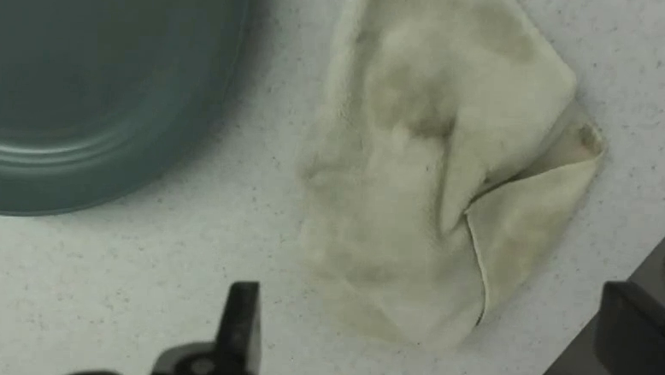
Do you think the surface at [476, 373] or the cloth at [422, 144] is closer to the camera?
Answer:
The cloth at [422, 144].
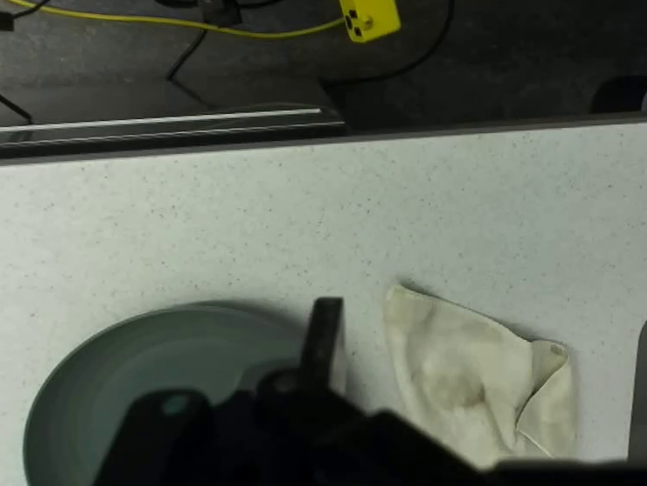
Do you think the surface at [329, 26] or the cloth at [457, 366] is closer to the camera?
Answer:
The cloth at [457, 366].
